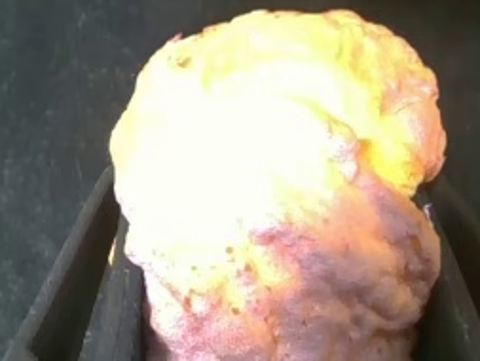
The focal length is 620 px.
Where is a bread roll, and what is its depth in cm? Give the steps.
Location: (277, 236)
Opposite edges: (130, 258), (427, 216)
Size in pixels = √((427 − 130)² + (258 − 216)²) = 300 px
Actual size ≈ 4.3 cm
Distance = focal length × actual size ÷ size in pixels = 620 × 4.3 ÷ 300 = 8.9 cm
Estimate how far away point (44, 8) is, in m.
0.11
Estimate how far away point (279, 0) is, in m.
0.11
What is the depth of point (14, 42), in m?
0.11
